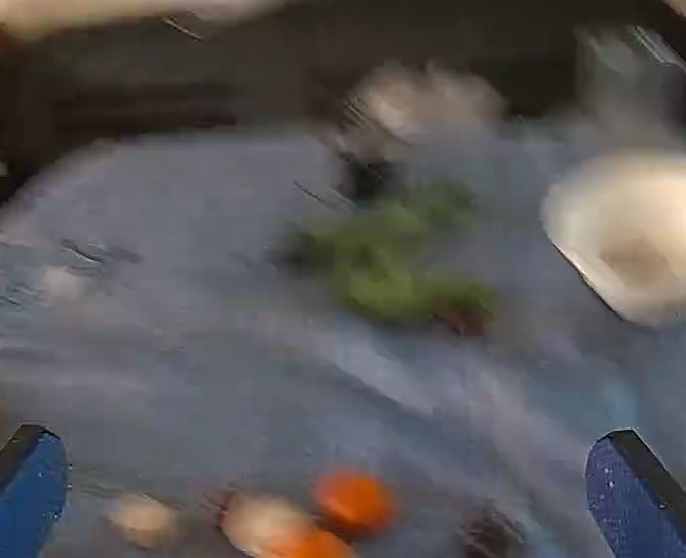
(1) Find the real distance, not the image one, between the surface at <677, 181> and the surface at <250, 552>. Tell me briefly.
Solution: Looks like 39.3 centimeters.
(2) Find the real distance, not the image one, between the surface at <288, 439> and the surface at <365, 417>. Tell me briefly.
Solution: Looks like 4.6 centimeters.
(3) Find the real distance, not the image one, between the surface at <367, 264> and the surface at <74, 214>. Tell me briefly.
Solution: Looks like 36.6 centimeters.
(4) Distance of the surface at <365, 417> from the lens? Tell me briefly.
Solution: Depth: 36.2 centimeters.
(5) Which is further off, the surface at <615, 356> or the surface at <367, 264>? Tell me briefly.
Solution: The surface at <367, 264> lies farther out.
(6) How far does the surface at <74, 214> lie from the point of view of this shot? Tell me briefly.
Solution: Roughly 65.9 centimeters from the viewpoint.
